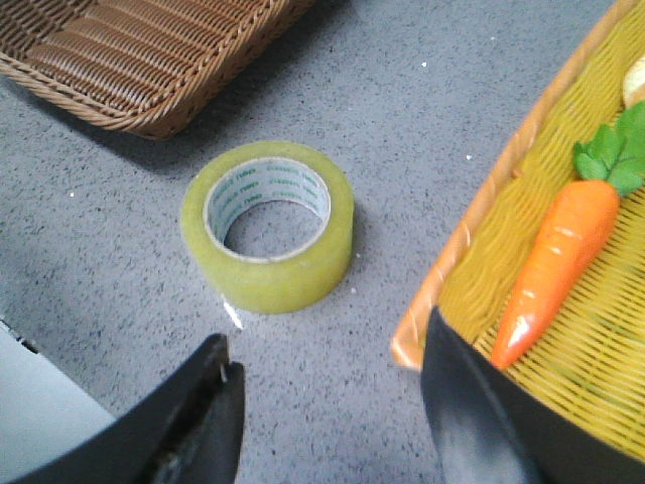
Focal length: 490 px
Question: Which one is more distant from the lens: point (529,432) or point (608,405)?
Answer: point (608,405)

Question: Of the two, point (405,273) and point (211,407), which is closest to the camera?
Answer: point (211,407)

Question: What's the length of the vector from point (405,273) to point (373,299) (inches)? Leave out the unit.
Answer: 1.2

Question: From the camera, how far is point (373,299) (inches)? Leave out the unit.
Answer: 13.0

Question: How far away does point (298,184) sit from the point where this was shot (inches)? Leave out the unit.
Answer: 13.9

Question: What distance is point (553,446) from the camera at (inches)? Leave out the unit.
Answer: 2.7

Question: Tell me how far it is between point (608,405) and point (211,407). [inches] Leave out the unit.
Answer: 10.7

